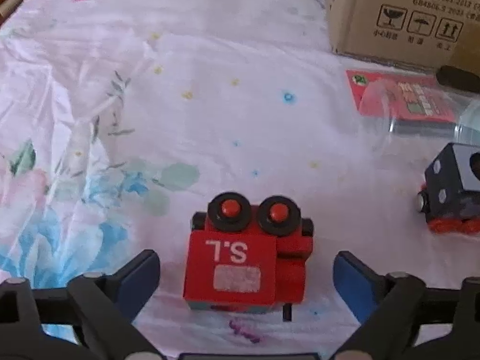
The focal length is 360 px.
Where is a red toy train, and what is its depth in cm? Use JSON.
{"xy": [247, 261], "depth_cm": 13.2}
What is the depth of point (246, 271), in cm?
13.0
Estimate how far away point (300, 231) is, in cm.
14.3
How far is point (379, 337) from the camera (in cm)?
6.5
